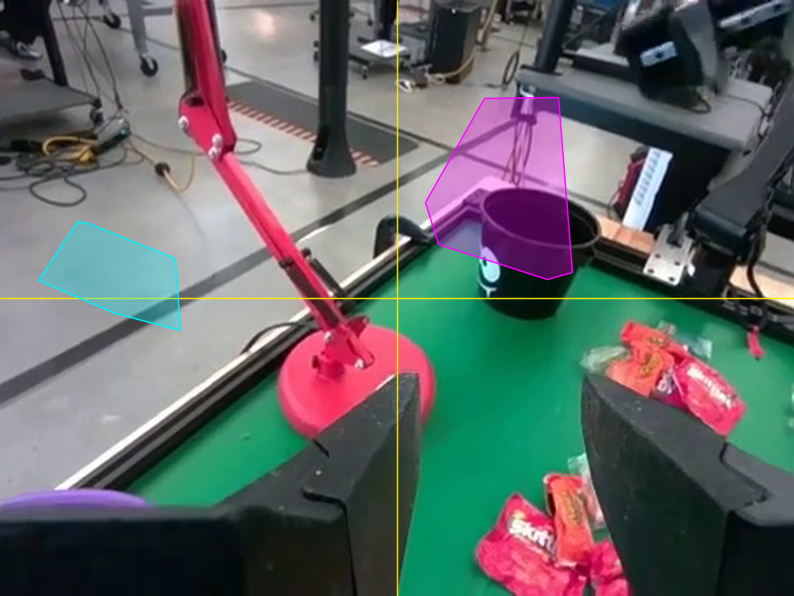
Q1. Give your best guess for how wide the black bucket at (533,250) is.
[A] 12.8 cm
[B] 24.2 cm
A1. A

